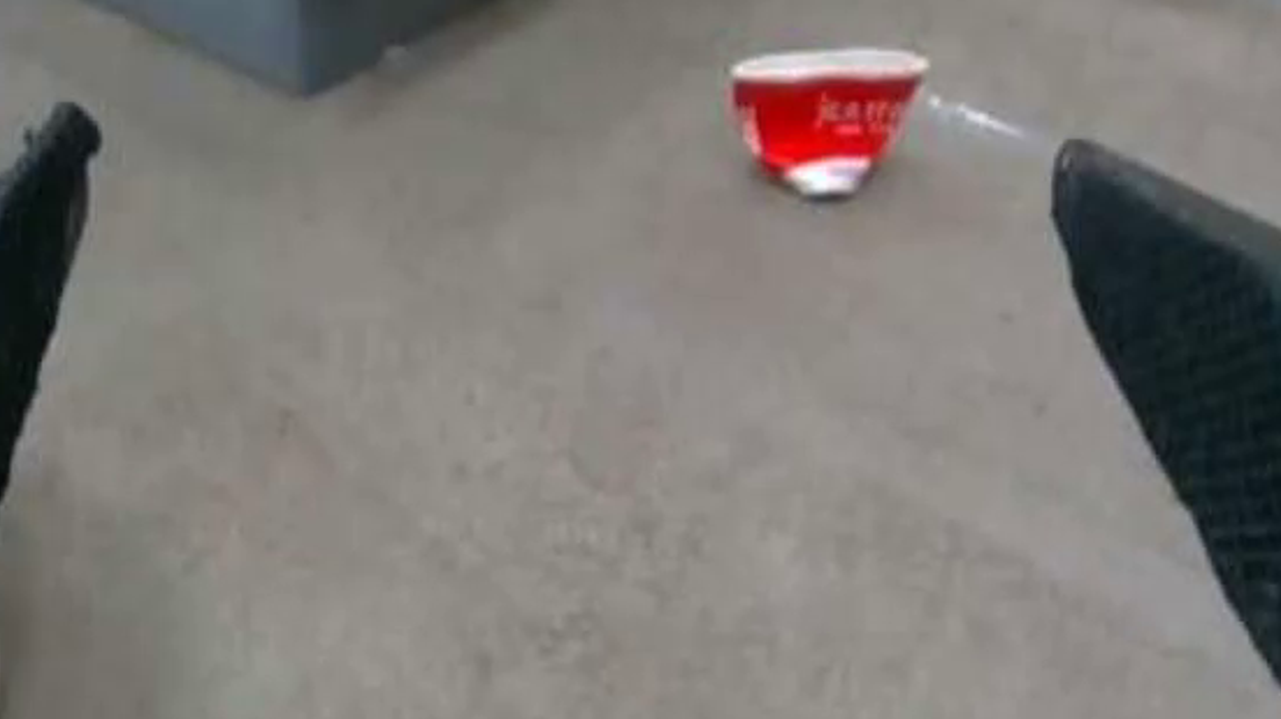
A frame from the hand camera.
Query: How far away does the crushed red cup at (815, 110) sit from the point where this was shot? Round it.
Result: Roughly 0.92 m.
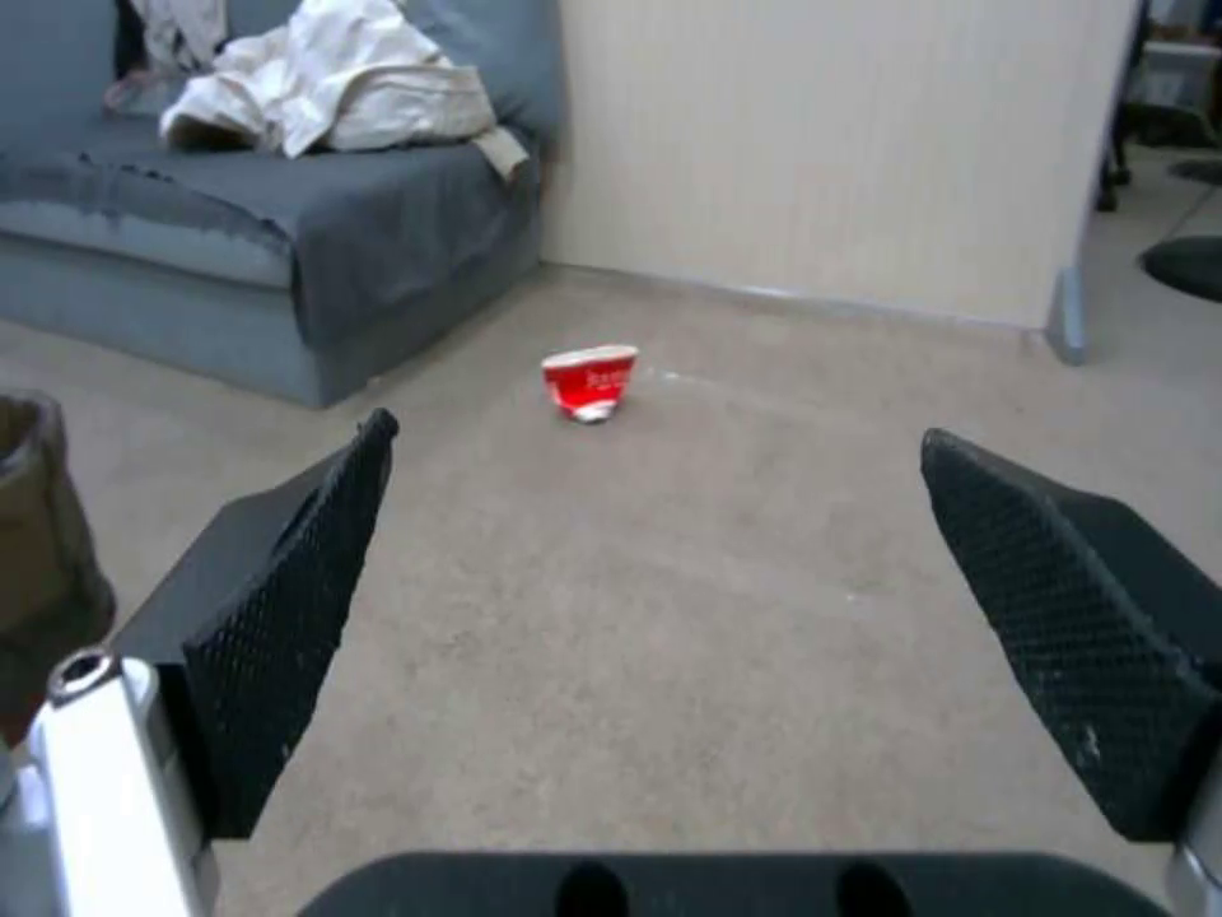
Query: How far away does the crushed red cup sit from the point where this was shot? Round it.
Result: Roughly 1.01 m.
